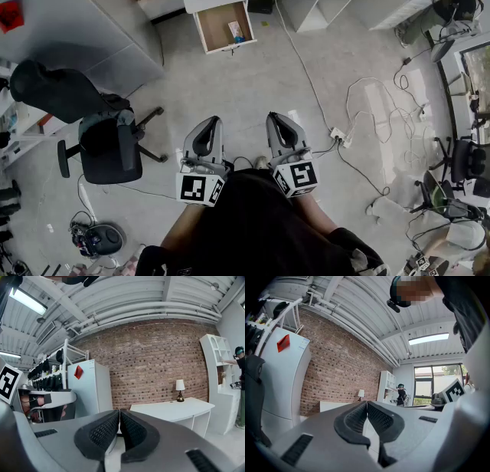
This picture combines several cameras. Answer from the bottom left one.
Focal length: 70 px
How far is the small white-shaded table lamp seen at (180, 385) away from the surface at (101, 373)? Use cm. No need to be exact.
129
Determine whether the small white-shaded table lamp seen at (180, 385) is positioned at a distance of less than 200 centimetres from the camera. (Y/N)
Y
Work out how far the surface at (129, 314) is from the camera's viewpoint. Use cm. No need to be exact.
114
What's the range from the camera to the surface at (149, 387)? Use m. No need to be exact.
1.24
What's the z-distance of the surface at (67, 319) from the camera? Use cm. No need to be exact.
118
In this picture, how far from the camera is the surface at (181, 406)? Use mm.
832
